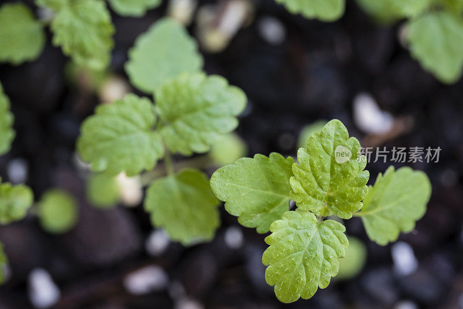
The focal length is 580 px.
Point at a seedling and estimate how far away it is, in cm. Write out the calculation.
Pixel: (315, 203)
Edges: (231, 214), (429, 191)
Size in pixels = √((429 − 231)² + (214 − 191)²) = 199 px
Physical size ≈ 1.9 cm
Depth = focal length × physical size / size in pixels = 580 × 1.9 / 199 = 5.5 cm
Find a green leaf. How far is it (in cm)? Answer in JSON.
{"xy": [330, 173], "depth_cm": 5.6}
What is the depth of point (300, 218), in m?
0.055
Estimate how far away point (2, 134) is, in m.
0.066
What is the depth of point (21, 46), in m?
0.074
